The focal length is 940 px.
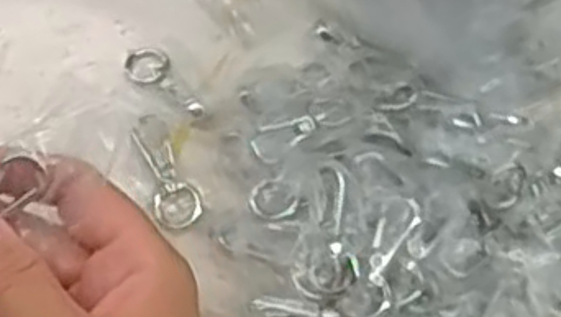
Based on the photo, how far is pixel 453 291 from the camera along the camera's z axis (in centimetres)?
41.3

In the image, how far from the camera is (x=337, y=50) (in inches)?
19.04

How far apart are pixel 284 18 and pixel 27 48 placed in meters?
0.139

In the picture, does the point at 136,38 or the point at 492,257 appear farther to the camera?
the point at 136,38

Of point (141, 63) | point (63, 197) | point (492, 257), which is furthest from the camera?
point (141, 63)

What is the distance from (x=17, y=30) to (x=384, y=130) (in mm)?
200

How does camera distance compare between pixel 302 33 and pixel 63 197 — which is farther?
pixel 302 33

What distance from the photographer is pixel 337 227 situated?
41.8 centimetres

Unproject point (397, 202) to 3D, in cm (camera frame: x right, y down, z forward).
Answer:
(5.0, 1.9, 41.5)

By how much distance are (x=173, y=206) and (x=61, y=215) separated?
0.113m

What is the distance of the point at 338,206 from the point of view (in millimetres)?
419

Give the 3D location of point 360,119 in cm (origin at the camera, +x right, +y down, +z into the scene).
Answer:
(3.7, -1.9, 45.0)

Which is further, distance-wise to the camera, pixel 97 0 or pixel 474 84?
pixel 97 0

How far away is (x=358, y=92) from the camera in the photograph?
18.06 inches

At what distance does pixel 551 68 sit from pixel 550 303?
111 millimetres

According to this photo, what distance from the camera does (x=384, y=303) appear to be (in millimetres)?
413

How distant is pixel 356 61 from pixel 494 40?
74mm

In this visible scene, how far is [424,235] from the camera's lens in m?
0.419

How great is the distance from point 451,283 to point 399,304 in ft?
0.081

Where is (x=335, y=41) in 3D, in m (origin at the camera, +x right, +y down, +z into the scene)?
(0.028, -0.060, 0.487)

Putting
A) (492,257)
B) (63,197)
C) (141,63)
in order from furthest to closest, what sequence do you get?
(141,63), (492,257), (63,197)

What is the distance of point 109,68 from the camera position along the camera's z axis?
48.3 cm

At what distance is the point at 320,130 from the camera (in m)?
0.441
